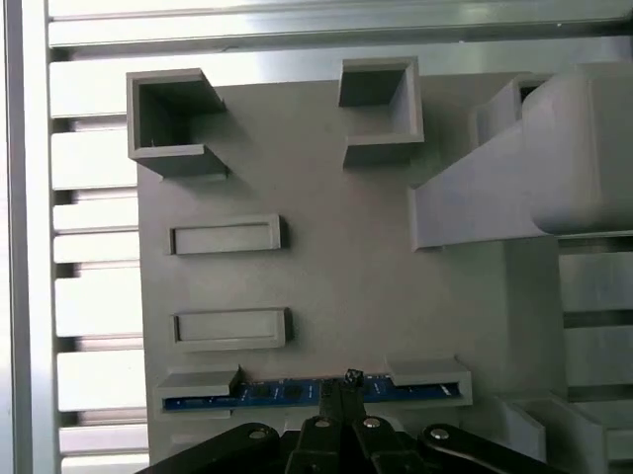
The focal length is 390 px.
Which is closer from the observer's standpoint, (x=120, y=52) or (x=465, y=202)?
(x=465, y=202)

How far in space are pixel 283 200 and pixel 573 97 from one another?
150mm

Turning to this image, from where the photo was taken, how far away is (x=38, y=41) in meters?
0.214

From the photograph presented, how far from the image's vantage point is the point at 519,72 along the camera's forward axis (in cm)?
20.9

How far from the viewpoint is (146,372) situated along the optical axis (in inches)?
7.93

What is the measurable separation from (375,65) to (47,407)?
9.39 inches

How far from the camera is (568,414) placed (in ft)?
0.583

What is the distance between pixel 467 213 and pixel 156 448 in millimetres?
190

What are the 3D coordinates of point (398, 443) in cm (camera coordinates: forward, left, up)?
(10.3, -2.2, -5.4)

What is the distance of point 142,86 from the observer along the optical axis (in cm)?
17.0

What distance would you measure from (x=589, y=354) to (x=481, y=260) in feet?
0.261

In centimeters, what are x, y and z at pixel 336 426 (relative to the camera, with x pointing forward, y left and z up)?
(11.7, -0.6, -5.5)

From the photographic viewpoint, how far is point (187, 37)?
0.214 m

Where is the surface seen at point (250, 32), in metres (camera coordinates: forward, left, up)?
(0.214, 0.035, 0.116)

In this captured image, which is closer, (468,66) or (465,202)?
(465,202)

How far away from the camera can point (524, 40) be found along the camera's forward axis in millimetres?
213

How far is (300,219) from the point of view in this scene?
203 mm

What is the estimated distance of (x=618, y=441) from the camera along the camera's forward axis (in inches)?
8.15

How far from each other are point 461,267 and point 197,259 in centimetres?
13.7

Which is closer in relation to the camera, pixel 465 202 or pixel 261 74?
pixel 465 202

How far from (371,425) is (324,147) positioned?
0.136 metres
